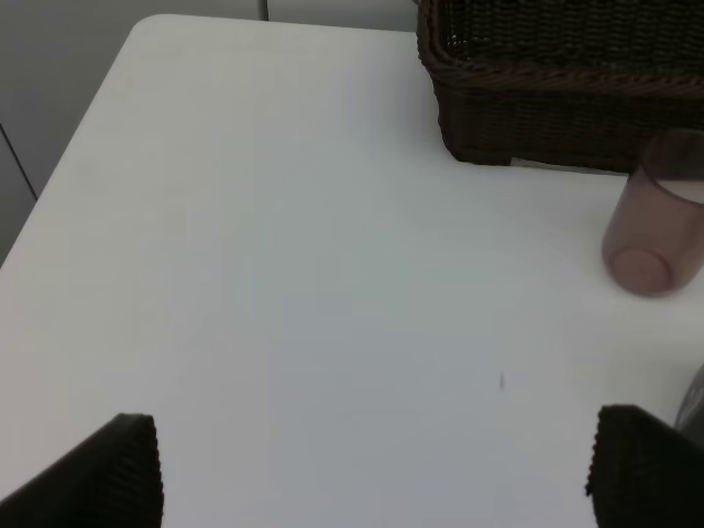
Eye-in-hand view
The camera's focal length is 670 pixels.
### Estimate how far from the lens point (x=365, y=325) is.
0.440 m

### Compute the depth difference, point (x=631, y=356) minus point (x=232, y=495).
0.063 m

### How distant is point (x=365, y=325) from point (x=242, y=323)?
0.081 m

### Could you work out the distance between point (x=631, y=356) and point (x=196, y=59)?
0.444 m

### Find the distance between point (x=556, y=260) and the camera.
0.478 m

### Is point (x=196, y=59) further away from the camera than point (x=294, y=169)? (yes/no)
yes

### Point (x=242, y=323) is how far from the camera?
0.438 m

